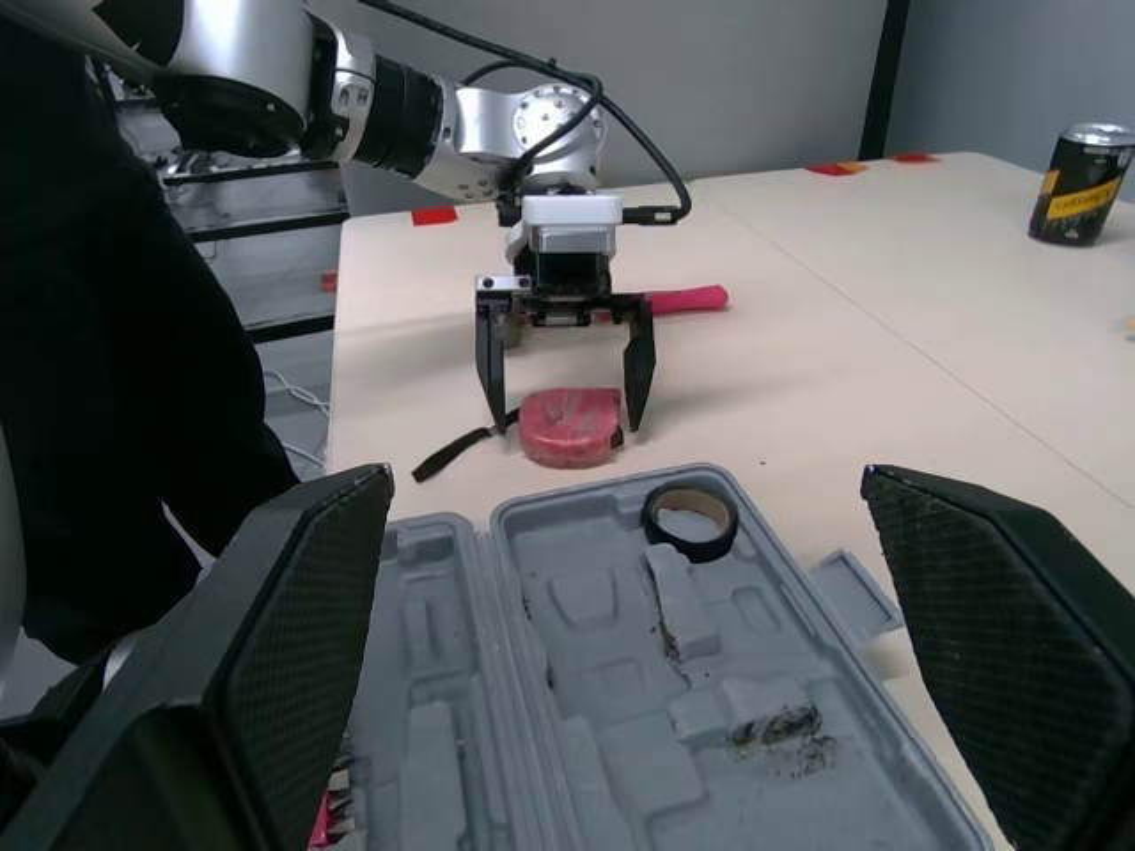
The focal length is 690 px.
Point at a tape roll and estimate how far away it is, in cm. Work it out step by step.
Pixel: (715, 506)
Edges: (648, 501), (732, 540)
Size in the image = √((732 - 648)² + (540 - 501)²) = 93 px
Physical size ≈ 4.2 cm
Distance from the camera = focal length · physical size / size in the image = 690 · 4.2 / 93 = 31.2 cm
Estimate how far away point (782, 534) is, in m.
0.311
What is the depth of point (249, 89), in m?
0.294
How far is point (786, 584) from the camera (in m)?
0.275
